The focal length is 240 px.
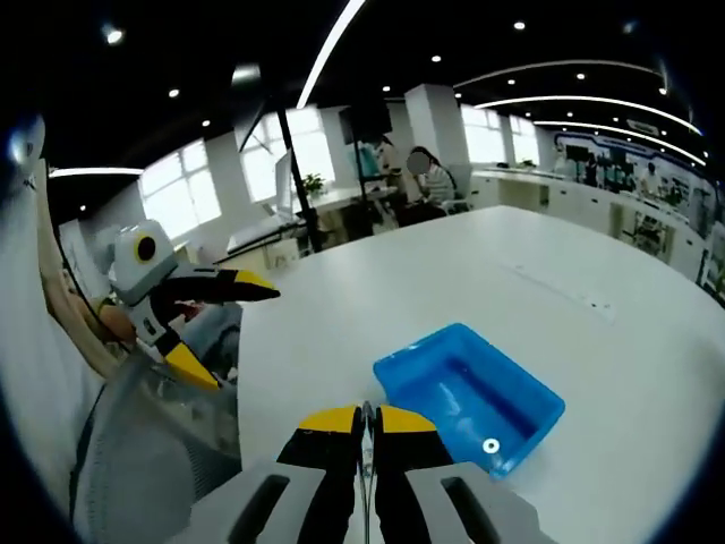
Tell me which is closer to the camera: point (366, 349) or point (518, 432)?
point (518, 432)

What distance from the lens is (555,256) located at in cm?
46.5

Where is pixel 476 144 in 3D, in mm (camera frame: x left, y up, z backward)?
(-2458, 3242, -4149)

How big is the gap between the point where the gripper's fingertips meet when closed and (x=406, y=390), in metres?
0.148

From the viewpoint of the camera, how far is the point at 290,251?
0.650m

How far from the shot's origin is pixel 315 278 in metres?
0.591

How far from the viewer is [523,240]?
577mm

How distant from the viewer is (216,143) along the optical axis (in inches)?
116.69

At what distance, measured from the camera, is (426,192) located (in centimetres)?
202.3

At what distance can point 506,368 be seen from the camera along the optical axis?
0.660 feet

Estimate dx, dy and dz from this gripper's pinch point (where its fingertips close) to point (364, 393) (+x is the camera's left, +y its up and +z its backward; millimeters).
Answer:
(5, -62, -144)

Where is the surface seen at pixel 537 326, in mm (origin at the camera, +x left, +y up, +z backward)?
(-263, -55, -293)

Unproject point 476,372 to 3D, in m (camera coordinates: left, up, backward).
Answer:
(-0.131, -0.096, -0.249)

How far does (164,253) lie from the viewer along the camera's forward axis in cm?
17.7

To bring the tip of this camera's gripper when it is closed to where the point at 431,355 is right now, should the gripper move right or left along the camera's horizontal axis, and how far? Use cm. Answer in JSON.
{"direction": "right", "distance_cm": 7.3}

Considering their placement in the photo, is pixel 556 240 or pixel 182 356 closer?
pixel 182 356

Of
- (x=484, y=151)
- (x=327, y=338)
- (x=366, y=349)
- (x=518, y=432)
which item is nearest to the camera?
(x=518, y=432)

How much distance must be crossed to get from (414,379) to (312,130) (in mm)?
4493

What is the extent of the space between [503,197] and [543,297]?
2.826 m

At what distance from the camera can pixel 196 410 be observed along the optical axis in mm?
236

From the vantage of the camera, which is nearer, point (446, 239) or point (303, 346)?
point (303, 346)

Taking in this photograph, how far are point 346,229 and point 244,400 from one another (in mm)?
2721

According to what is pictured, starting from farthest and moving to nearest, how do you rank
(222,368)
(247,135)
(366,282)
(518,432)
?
(222,368) > (247,135) > (366,282) > (518,432)

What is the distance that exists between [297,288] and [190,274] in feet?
1.193

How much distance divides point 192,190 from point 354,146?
11.109ft

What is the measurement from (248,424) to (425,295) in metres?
0.360

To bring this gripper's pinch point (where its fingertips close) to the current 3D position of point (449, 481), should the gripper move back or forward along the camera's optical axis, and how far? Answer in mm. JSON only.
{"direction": "back", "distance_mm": 77}
